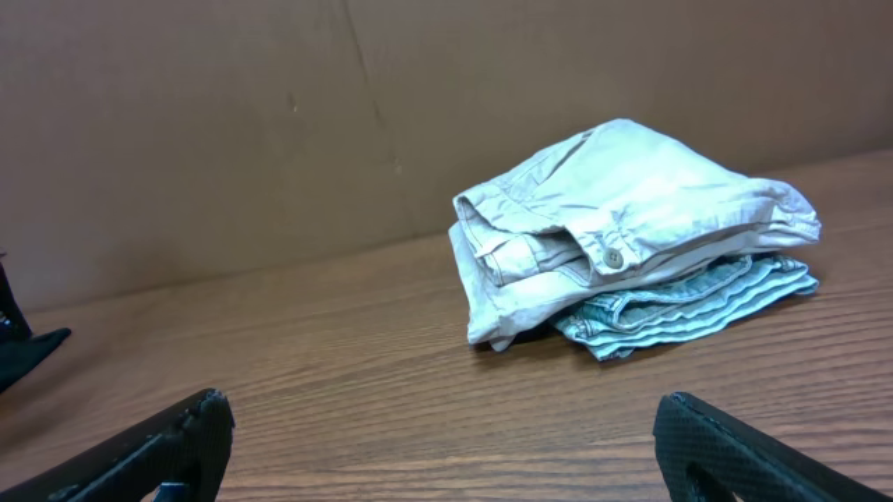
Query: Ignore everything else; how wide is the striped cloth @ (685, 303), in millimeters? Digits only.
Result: 47
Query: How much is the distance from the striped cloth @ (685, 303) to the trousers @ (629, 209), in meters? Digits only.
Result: 0.085
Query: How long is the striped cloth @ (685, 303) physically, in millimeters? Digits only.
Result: 196
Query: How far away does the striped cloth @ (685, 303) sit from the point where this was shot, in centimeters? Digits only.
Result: 35.2
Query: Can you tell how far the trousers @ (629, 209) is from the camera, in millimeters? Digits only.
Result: 362
